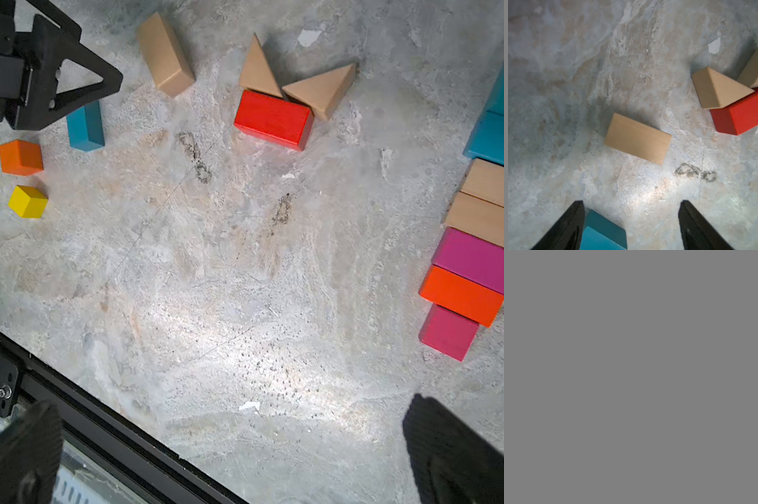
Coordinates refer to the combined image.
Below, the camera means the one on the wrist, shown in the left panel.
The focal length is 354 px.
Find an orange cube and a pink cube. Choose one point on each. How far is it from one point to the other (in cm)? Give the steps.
Orange cube: pixel (21, 155), depth ≈ 38.4 cm
Pink cube: pixel (449, 330), depth ≈ 26.6 cm
Gap in the image plane ≈ 41.8 cm
Depth gap = 38.4 − 26.6 = 11.8 cm
Total distance = √(gap in the image plane² + depth gap²) = √(41.8² + 11.8²) = 43.4 cm
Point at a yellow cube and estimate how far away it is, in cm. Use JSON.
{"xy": [28, 201], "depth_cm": 38.5}
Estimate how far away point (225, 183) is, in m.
0.335
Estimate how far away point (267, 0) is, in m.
0.323
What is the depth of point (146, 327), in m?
0.361
